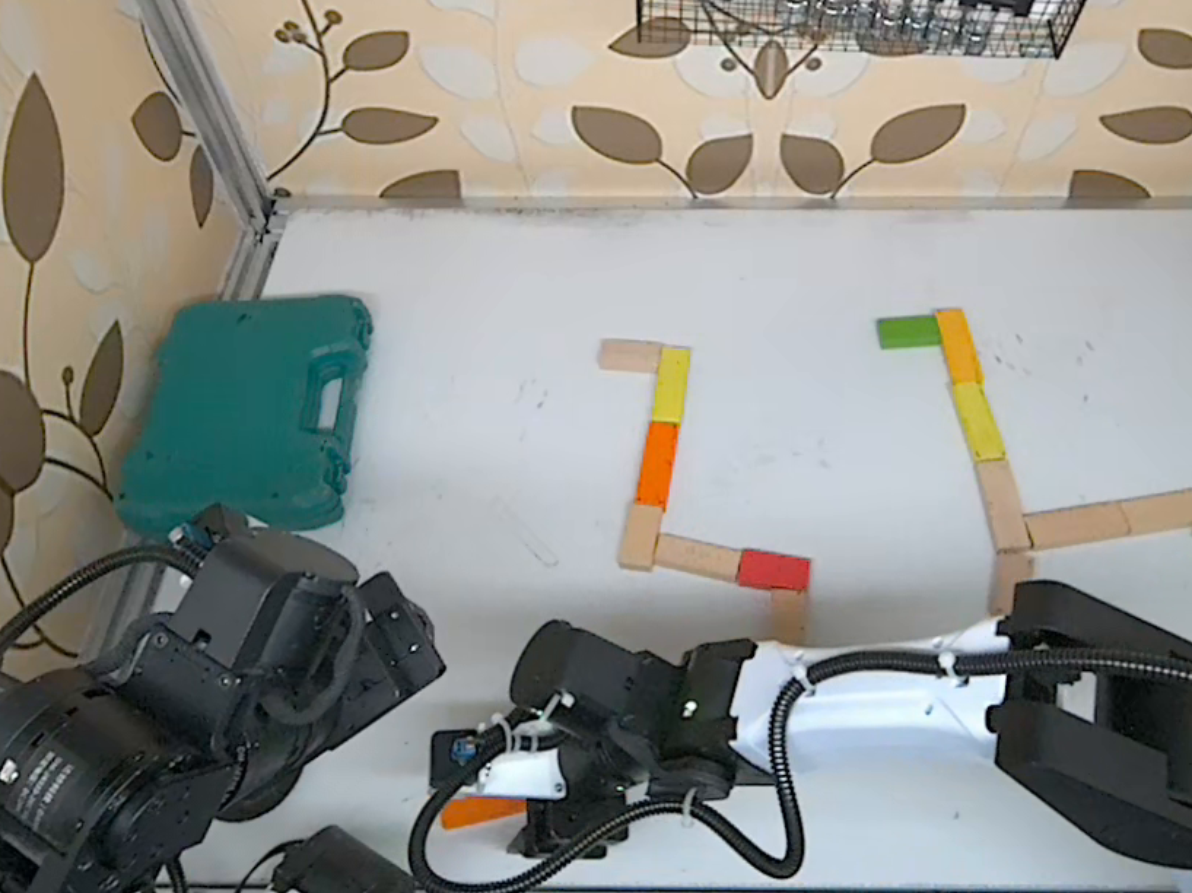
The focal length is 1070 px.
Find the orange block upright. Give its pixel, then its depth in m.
(654, 479), 0.998 m
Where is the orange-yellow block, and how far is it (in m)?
(956, 331), 1.101 m
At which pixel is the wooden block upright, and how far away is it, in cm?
(1176, 509), 97.8 cm
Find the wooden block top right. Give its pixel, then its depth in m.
(1073, 524), 0.966 m
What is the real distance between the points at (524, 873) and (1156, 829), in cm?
33.1
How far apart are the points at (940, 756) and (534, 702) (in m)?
0.254
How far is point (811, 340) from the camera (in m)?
1.100
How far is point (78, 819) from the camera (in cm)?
38.7
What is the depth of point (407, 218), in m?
1.225
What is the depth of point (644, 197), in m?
1.253
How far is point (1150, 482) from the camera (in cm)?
100.1
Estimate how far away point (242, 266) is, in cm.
123.8
